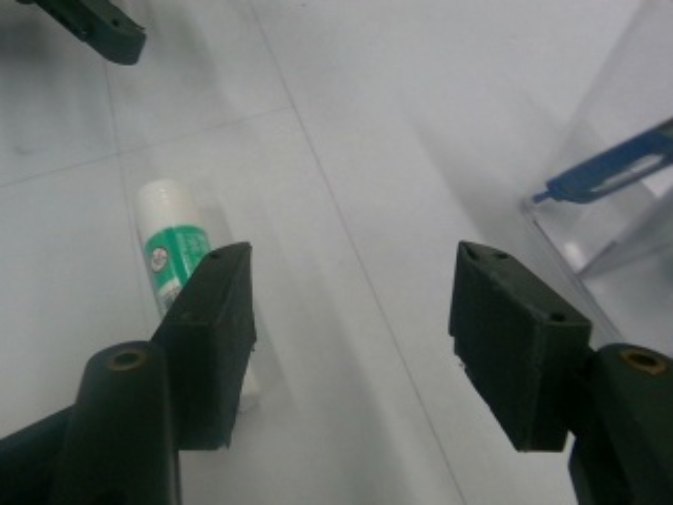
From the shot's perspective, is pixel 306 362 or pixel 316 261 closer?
pixel 306 362

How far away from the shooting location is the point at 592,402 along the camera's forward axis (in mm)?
70

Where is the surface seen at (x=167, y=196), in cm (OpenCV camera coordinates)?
(-6.9, -2.3, 18.3)

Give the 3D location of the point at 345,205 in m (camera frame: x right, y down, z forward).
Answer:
(0.004, -0.022, 0.210)

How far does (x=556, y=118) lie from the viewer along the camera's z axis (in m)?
0.234

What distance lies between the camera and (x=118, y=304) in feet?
0.612

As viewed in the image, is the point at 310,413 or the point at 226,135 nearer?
the point at 310,413

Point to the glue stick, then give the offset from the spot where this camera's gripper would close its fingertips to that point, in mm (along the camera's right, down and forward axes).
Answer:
[171,247], offset (-65, -10, 57)

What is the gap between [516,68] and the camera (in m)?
0.251

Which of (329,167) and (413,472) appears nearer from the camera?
(413,472)

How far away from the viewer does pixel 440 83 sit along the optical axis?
24.6cm

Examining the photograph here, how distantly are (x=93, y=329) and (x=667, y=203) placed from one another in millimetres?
206

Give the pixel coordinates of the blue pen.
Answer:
[640, 152]

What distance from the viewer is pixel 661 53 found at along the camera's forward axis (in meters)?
0.124

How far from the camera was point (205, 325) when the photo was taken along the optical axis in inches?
2.86

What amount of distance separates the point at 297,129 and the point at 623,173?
0.470 ft

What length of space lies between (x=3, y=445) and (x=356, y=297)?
140 mm

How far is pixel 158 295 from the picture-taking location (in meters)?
0.170

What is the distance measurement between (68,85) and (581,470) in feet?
0.937
